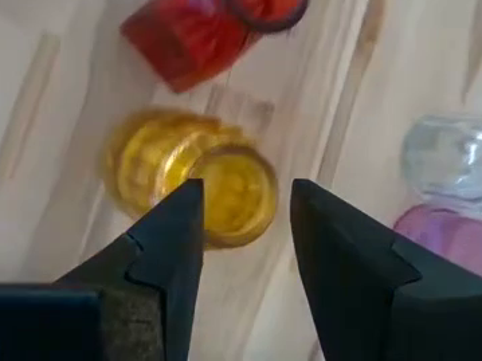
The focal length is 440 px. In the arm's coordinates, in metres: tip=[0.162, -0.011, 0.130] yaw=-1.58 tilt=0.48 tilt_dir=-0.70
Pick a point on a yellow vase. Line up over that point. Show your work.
Yellow vase: pixel (173, 145)
Going straight down, the gripper lands at: (150, 161)
Error right in the picture ≈ -0.006 m, after correcting for the viewing angle (in raw pixels, the point is right of the landing spot)
Error up in the picture ≈ 0.012 m
Picture right, in the arm's axes = (cos(yaw), sin(yaw)) = (cos(-1.58), sin(-1.58)) = (-0.009, -1.000)
Picture up, in the arm's axes = (-sin(yaw), cos(yaw)) = (1.000, -0.009)
Move = error right × picture right + error up × picture up = -0.006 × (-0.009, -1.000) + 0.012 × (1.000, -0.009) = (0.012, 0.006) m
Target = tip + move = (0.162, -0.011) + (0.012, 0.006) = (0.174, -0.005) m
Length of the move = √(0.012² + 0.006²) = 0.013 m
Lined up before moving (within 0.02 m)? 0.013 < 0.02, so yes
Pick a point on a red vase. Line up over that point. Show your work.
Red vase: pixel (235, 0)
Going straight down, the gripper lands at: (150, 161)
Error right in the picture ≈ 0.010 m
Error up in the picture ≈ 0.063 m
Picture right, in the arm's axes = (cos(yaw), sin(yaw)) = (cos(-1.58), sin(-1.58)) = (-0.009, -1.000)
Picture up, in the arm's axes = (-sin(yaw), cos(yaw)) = (1.000, -0.009)
Move = error right × picture right + error up × picture up = 0.010 × (-0.009, -1.000) + 0.063 × (1.000, -0.009) = (0.063, -0.011) m
Target = tip + move = (0.162, -0.011) + (0.063, -0.011) = (0.225, -0.022) m
Length of the move = √(0.063² + (-0.011)²) = 0.064 m
Lined up before moving (within 0.02 m)? 0.064 ≥ 0.02, so no
